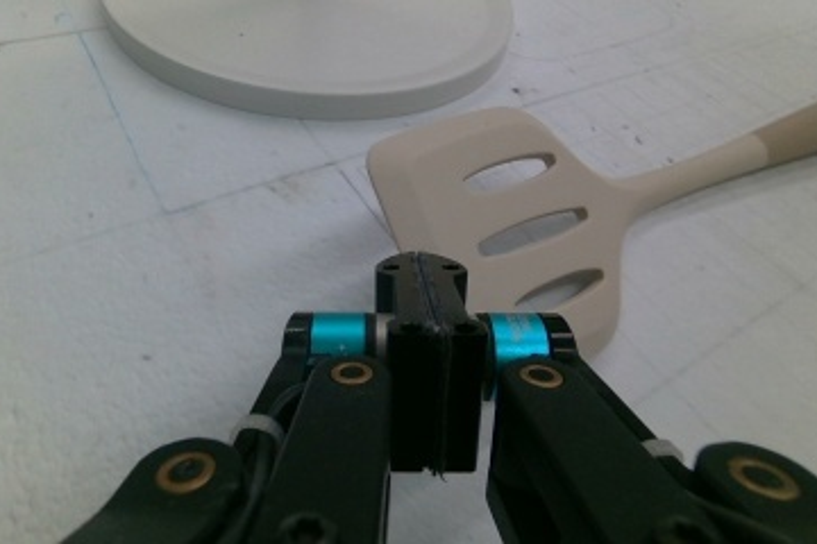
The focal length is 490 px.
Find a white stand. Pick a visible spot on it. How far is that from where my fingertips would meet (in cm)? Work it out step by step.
Where the fingertips would meet: pixel (412, 304), depth ≈ 11.4 cm
White stand: pixel (318, 60), depth ≈ 21.5 cm
Forward = object depth - fingertip depth = 21.5 - 11.4 = 10.1 cm
Right of the fingertips ≈ -3.2 cm
Down from the fingertips ≈ -10.0 cm
Distance = √(forward² + right² + down²) = √(10.1² + (-3.2)² + (-10.0)²) = 14.6 cm
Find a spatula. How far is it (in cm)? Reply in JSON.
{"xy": [445, 216], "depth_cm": 15.7}
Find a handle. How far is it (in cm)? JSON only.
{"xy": [813, 130], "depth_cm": 21.9}
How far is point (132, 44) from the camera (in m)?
0.21
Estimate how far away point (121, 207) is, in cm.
16.6
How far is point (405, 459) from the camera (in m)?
0.08
